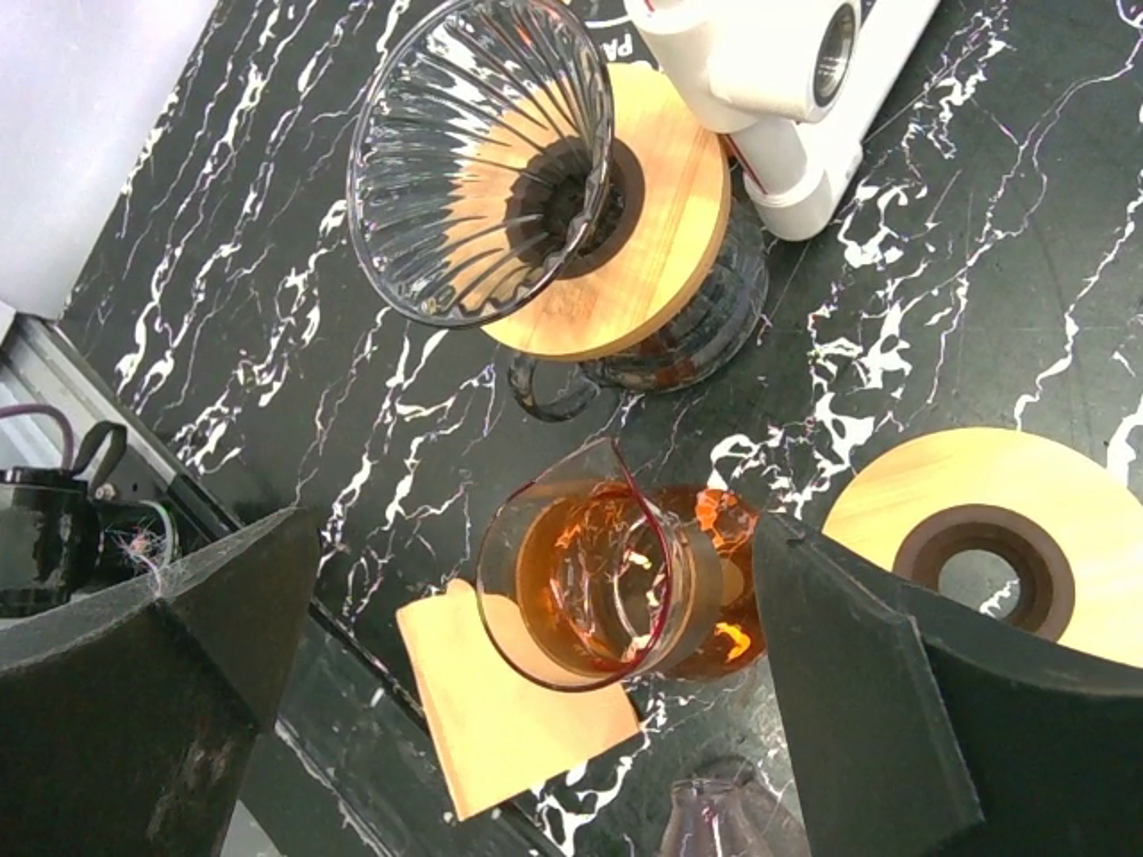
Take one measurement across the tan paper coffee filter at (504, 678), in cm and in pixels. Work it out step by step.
True span: about 11.0 cm
Opposite edges: (457, 581), (552, 775)
Span in the image = sqrt((552 - 457)^2 + (775 - 581)^2) = 216 px
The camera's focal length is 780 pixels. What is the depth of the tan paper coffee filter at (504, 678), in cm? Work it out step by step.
Distance = focal length * true span / span in the image = 780 * 11.0 / 216 = 39.7 cm
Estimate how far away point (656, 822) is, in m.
0.353
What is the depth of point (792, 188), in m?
0.318
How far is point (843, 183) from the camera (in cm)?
34.3
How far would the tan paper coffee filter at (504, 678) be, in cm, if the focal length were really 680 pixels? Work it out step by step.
Distance = focal length * true span / span in the image = 680 * 11.0 / 216 = 34.6 cm
